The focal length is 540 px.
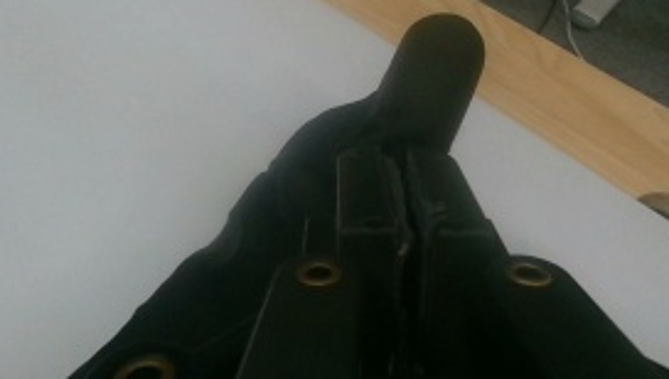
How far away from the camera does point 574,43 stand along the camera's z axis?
4.056ft

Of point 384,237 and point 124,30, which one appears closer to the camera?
point 384,237

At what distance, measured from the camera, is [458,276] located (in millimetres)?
79

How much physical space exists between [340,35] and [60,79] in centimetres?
15.6

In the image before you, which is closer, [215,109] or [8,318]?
[8,318]

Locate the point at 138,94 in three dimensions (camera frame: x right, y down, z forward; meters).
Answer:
(-0.102, -0.050, 0.278)

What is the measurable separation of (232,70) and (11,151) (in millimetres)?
116

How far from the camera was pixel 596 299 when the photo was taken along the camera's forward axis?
24.3 cm

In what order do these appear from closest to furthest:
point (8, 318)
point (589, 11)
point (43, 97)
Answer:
point (8, 318), point (43, 97), point (589, 11)

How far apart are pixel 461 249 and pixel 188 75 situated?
243mm

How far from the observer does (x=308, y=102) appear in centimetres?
28.7

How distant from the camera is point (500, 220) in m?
0.259

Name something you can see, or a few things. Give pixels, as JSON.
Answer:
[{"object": "garment", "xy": [431, 70]}]

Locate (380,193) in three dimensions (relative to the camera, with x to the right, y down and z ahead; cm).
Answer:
(0.8, 0.1, 9.0)

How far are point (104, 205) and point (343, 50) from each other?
0.507 ft

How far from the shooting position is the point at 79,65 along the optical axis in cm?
28.5

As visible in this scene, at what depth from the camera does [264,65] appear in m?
0.297

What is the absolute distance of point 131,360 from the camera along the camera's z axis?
63 millimetres
